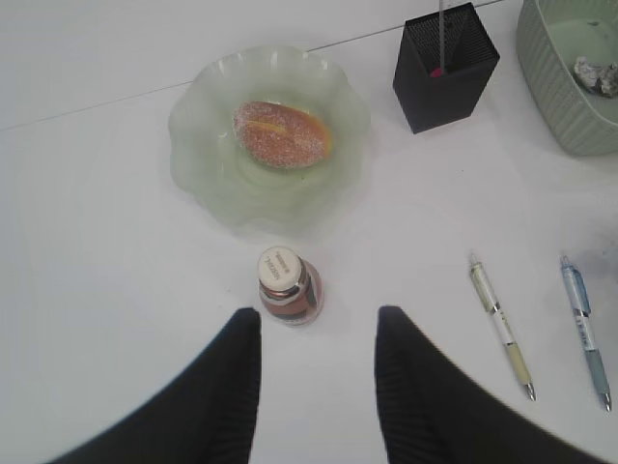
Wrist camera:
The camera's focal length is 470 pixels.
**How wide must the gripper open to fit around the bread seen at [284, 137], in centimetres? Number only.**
6.5

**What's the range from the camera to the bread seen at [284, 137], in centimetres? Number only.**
49.9

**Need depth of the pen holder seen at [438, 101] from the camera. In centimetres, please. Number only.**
49.9

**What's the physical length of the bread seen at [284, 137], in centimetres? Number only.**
10.9

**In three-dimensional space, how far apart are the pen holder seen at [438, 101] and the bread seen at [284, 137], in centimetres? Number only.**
16.6

